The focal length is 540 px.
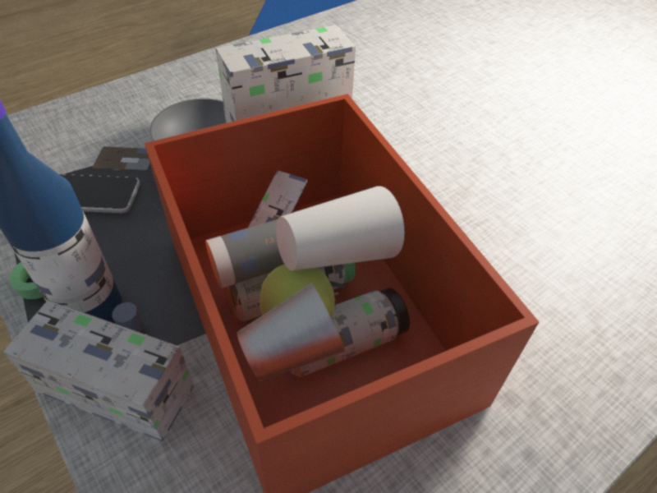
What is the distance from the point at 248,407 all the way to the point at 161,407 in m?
0.167

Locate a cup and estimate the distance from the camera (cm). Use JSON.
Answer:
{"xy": [290, 335], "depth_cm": 45.6}

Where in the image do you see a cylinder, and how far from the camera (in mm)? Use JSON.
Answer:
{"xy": [128, 316], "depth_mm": 623}

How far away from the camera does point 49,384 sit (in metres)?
0.553

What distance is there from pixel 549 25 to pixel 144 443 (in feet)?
3.802

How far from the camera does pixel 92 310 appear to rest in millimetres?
621

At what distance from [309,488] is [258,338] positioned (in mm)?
174

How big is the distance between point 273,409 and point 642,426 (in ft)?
1.319

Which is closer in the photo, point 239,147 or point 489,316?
point 489,316

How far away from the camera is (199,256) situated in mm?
723

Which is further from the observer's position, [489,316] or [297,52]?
[297,52]

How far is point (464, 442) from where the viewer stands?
569 millimetres

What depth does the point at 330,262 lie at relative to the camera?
1.721ft

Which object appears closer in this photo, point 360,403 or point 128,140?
point 360,403

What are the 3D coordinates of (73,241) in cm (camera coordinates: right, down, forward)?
(-26.0, -0.5, 54.8)

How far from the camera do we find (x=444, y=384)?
18.80 inches

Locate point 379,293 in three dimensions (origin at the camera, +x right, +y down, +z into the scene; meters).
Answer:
(0.059, 0.054, 0.616)

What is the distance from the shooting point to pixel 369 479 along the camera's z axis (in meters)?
0.542

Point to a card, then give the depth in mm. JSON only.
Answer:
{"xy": [279, 198], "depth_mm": 675}

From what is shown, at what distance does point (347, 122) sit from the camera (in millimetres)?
698
